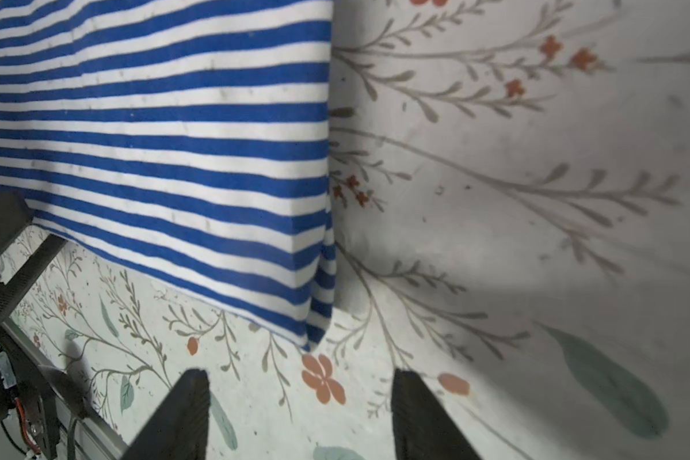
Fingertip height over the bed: 3.5 centimetres.
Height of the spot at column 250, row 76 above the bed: 1.6 centimetres.
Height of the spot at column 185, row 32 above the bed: 2.0 centimetres.
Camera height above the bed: 10.1 centimetres.
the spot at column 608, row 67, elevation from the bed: 0.0 centimetres.
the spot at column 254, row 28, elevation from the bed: 1.5 centimetres.
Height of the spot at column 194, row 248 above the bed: 1.9 centimetres.
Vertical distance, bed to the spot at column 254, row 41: 1.5 centimetres.
